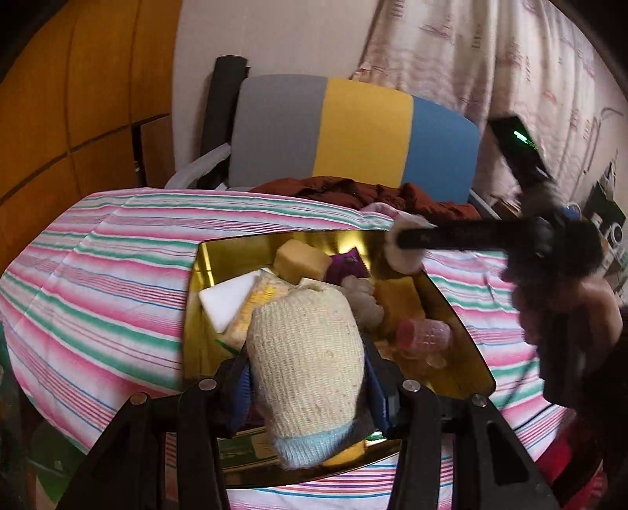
spatial distance the orange sponge at (398,304) to pixel (473,135) (millimeters)	1117
camera-to-white foam block at (228,300) distance (millimeters)	257
the gold tray at (196,326) observed depth (millimeters)	228
viewer distance to the cream knitted mitt at (306,353) (millimeters)	89
range to the pink cup at (423,334) (millimeters)	222
which nearer pixel (473,135) vs the orange sponge at (398,304)	orange sponge at (398,304)
more distant of the tan sponge at (302,261) / pixel (229,354)	tan sponge at (302,261)
